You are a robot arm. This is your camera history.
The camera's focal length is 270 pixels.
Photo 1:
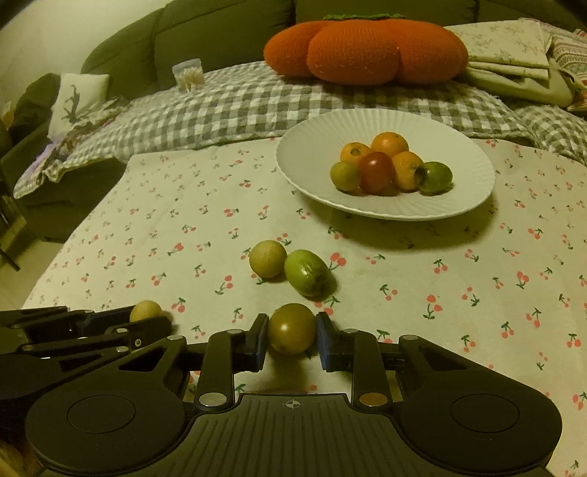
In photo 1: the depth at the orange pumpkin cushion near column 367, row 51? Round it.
~27 centimetres
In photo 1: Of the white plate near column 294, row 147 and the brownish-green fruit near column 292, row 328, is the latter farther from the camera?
no
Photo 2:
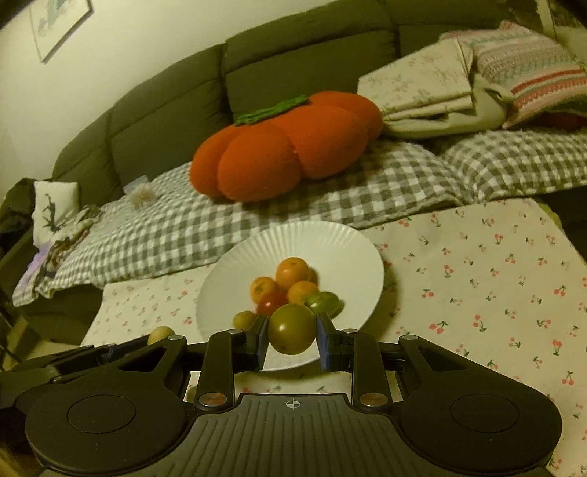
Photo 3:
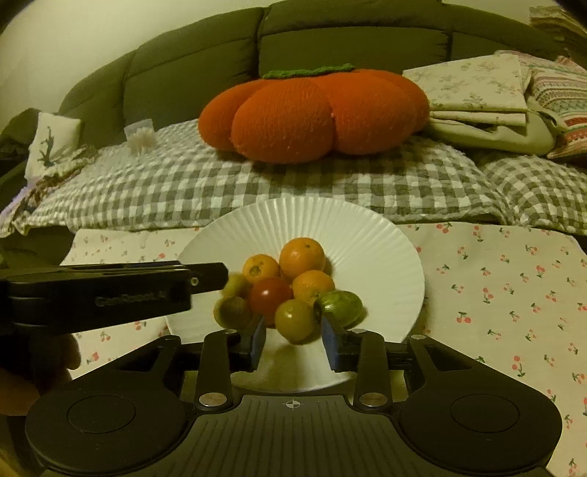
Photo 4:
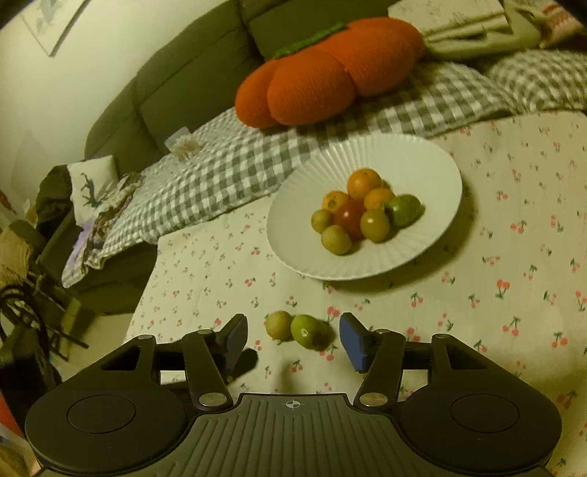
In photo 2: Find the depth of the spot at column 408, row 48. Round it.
~60 centimetres
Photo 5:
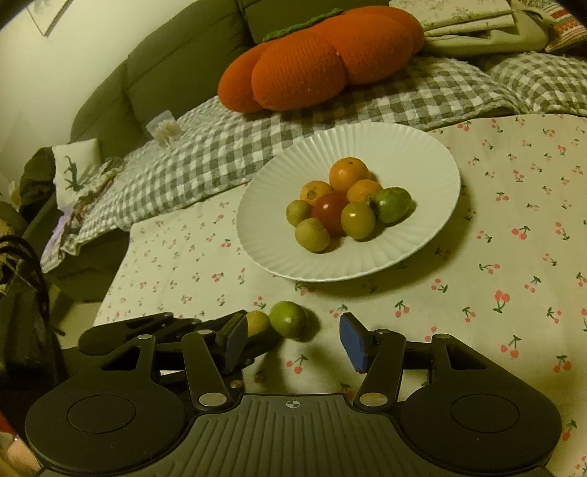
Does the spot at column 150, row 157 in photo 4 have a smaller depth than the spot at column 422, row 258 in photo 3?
no
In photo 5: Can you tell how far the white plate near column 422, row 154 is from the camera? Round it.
~23 centimetres
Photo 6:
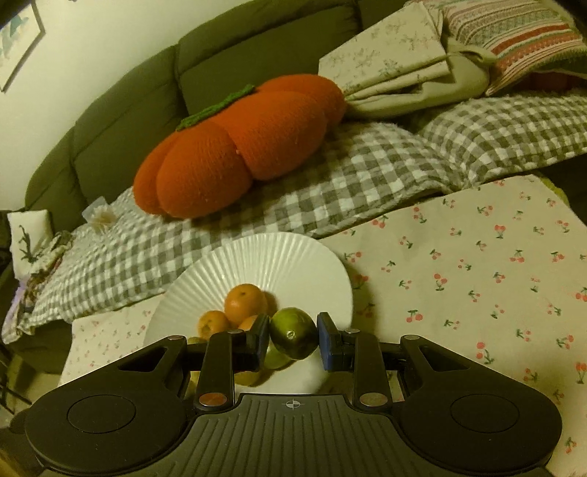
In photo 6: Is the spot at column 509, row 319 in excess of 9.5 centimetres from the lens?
yes
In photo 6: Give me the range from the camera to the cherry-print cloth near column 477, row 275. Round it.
~20 centimetres
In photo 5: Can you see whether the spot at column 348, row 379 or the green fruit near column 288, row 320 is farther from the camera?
the green fruit near column 288, row 320
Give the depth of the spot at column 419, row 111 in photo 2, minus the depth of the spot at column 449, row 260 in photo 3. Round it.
19 centimetres
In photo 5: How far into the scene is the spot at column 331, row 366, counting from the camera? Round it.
~18 centimetres
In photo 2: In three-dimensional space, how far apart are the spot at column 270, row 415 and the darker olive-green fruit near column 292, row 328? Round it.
~7 centimetres
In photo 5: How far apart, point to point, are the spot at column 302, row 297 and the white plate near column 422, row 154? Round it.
~17 centimetres
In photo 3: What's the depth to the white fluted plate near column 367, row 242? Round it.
~25 centimetres
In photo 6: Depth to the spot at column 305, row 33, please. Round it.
~57 centimetres
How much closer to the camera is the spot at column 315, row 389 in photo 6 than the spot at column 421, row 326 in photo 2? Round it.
8 centimetres
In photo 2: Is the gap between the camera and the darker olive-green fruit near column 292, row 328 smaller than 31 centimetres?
yes
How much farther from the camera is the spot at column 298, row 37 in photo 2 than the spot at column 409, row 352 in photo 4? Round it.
57 centimetres
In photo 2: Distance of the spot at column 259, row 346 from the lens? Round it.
~10 centimetres
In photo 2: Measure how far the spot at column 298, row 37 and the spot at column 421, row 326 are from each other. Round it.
~86 centimetres
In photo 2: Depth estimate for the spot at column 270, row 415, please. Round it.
~5 centimetres
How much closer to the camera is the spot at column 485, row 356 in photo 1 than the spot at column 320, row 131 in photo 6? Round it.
18 centimetres
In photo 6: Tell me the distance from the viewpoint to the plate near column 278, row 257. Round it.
~28 centimetres
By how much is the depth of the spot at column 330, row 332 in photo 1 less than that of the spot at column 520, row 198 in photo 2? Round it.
19 centimetres
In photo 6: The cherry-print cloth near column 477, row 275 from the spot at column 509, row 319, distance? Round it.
~5 centimetres
